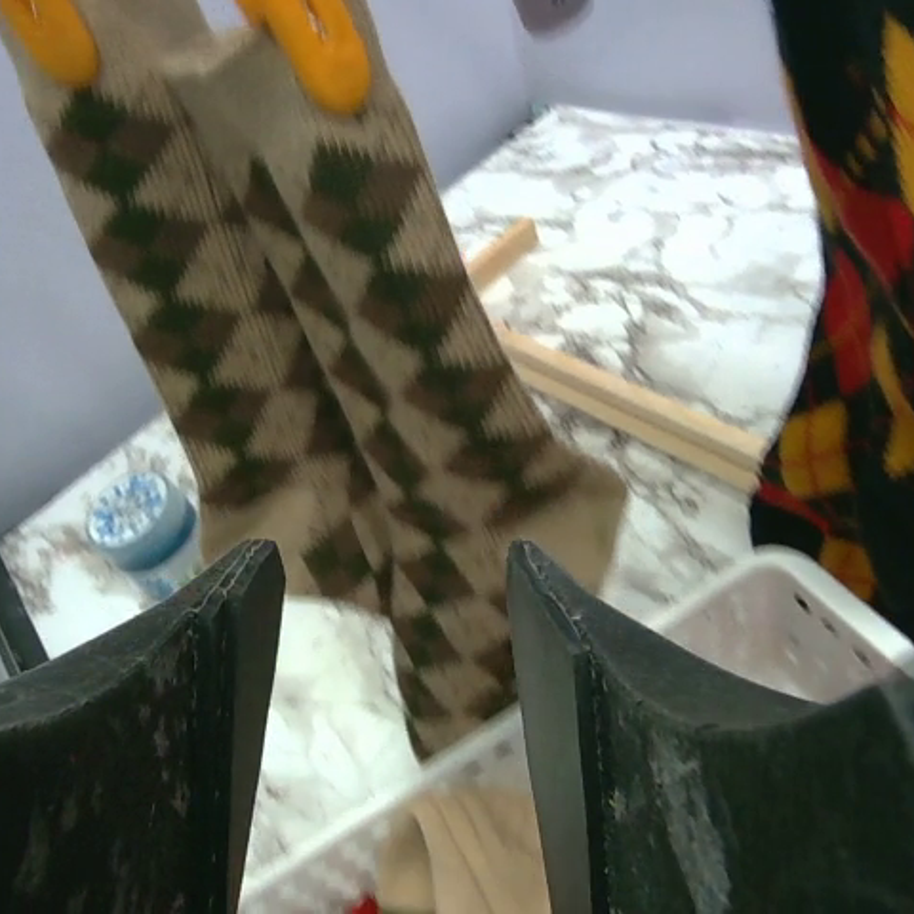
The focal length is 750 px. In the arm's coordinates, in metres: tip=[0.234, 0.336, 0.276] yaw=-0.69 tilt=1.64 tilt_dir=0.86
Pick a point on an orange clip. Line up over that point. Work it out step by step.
Orange clip: at (318, 37)
Spot straight below the gripper: (592, 898)
Error right in the picture ≈ 0.008 m (measured parallel to the ground, though from here the point appears left of the landing spot)
Error up in the picture ≈ 0.088 m
Picture right, in the arm's axes = (cos(yaw), sin(yaw)) = (cos(-0.69), sin(-0.69)) = (0.771, -0.637)
Picture up, in the arm's axes = (-sin(yaw), cos(yaw)) = (0.637, 0.771)
Move = error right × picture right + error up × picture up = 0.008 × (0.771, -0.637) + 0.088 × (0.637, 0.771) = (0.062, 0.063) m
Target = tip + move = (0.234, 0.336) + (0.062, 0.063) = (0.296, 0.399) m
Distance to move = √(0.062² + 0.063²) = 0.088 m
Already lined up (within 0.02 m)? 0.088 ≥ 0.02, so no
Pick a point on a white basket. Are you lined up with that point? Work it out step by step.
White basket: at (775, 619)
Spot straight below the gripper: (592, 898)
Error right in the picture ≈ 0.105 m
Error up in the picture ≈ 0.090 m
Picture right, in the arm's axes = (cos(yaw), sin(yaw)) = (cos(-0.69), sin(-0.69)) = (0.771, -0.637)
Picture up, in the arm's axes = (-sin(yaw), cos(yaw)) = (0.637, 0.771)
Move = error right × picture right + error up × picture up = 0.105 × (0.771, -0.637) + 0.090 × (0.637, 0.771) = (0.138, 0.003) m
Target = tip + move = (0.234, 0.336) + (0.138, 0.003) = (0.372, 0.339) m
Distance to move = √(0.138² + 0.003²) = 0.138 m
Lined up (within 0.02 m)? 0.138 ≥ 0.02, so no
